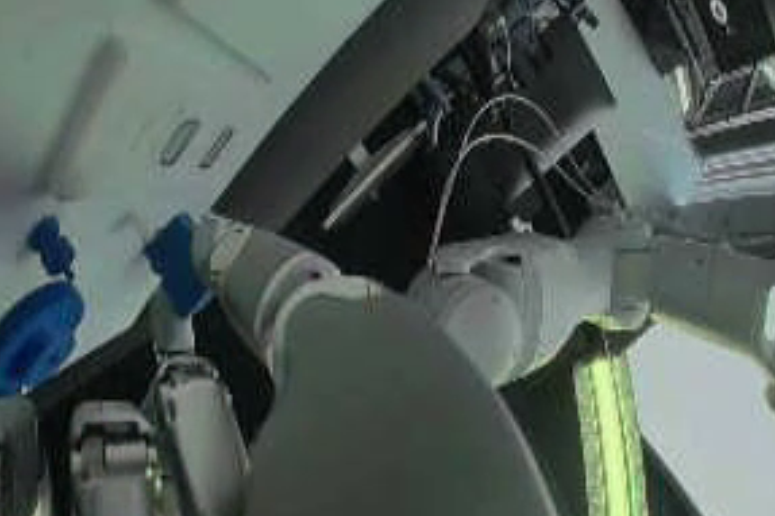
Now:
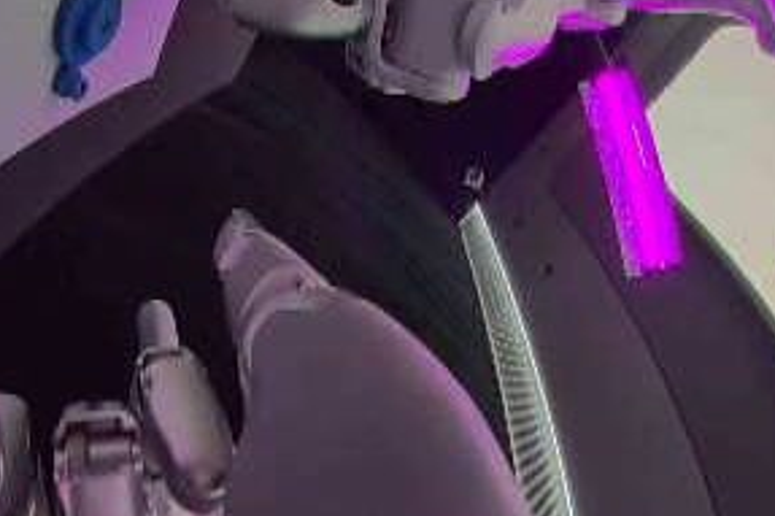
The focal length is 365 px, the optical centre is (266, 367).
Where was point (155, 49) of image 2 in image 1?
[132, 310]
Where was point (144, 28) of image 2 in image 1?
[118, 302]
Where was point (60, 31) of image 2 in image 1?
out of view
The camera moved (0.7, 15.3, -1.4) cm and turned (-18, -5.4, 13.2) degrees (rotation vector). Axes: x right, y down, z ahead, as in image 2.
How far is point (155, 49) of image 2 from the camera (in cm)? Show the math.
Same point in image 1: (132, 310)
Lens distortion: too large to triangulate
Estimated depth ≈ 31.7 cm
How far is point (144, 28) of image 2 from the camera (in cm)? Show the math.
Same point in image 1: (118, 302)
Lens distortion: too large to triangulate
Estimated depth ≈ 27.1 cm
